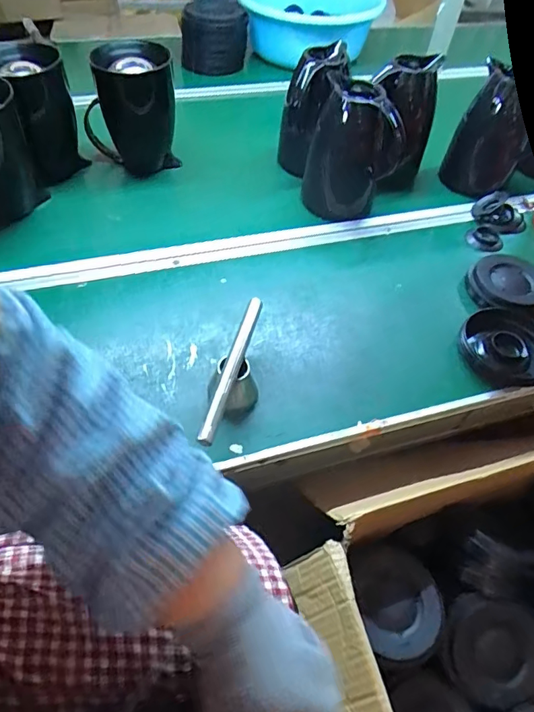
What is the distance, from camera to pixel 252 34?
1180 mm

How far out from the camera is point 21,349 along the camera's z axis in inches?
10.00

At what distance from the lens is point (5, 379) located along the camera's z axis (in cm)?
24.5

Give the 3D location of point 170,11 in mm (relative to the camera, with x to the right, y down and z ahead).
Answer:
(-439, -1570, 2094)

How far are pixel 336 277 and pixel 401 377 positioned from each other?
201 millimetres

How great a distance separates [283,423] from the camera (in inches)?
22.63

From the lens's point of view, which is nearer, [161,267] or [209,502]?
[209,502]

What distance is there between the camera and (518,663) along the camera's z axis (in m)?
0.557

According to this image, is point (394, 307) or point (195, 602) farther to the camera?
point (394, 307)

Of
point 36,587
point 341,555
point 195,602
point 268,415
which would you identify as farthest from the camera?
point 268,415

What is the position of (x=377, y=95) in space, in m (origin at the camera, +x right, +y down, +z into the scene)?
(0.167, -0.395, 0.708)

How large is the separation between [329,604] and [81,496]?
347 millimetres

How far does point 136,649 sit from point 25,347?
21.7 cm

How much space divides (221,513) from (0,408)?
0.132 m

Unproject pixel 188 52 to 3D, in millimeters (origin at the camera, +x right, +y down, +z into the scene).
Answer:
(-188, -730, 1109)

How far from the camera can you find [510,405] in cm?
72.7

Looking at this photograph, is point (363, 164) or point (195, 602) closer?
point (195, 602)

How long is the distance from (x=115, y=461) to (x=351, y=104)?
668 millimetres

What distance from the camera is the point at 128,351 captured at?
2.004 feet

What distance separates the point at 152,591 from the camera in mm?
254

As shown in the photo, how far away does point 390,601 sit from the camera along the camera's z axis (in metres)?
0.573

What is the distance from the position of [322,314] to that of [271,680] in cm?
49.0

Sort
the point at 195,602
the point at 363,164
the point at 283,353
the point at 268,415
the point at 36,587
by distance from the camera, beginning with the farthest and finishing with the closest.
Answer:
the point at 363,164 > the point at 283,353 > the point at 268,415 > the point at 36,587 > the point at 195,602
